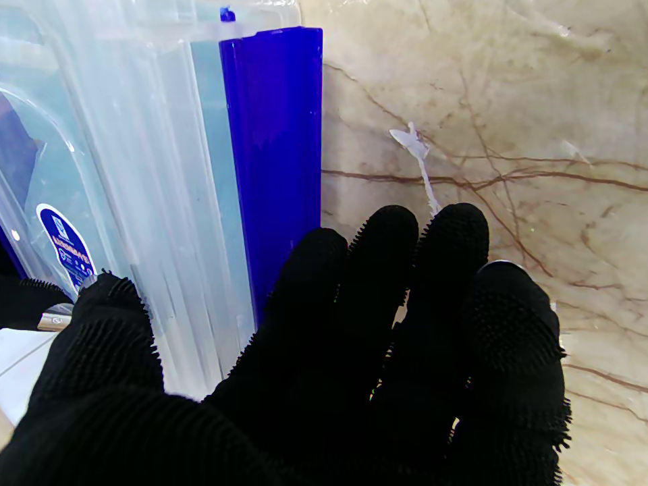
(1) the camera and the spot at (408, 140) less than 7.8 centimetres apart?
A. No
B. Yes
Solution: A
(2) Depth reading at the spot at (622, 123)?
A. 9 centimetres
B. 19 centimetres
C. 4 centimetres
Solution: A
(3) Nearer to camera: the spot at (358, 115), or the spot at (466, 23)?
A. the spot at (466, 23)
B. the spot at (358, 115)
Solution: A
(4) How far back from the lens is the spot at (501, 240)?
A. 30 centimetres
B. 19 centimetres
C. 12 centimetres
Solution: C
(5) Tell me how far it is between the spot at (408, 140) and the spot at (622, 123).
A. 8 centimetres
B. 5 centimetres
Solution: B
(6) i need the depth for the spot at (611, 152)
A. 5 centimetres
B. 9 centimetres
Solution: B
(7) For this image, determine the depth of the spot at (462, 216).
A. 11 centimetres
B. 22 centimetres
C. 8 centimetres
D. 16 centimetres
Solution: A
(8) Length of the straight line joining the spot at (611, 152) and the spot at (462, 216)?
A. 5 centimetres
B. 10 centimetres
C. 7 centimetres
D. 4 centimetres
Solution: D
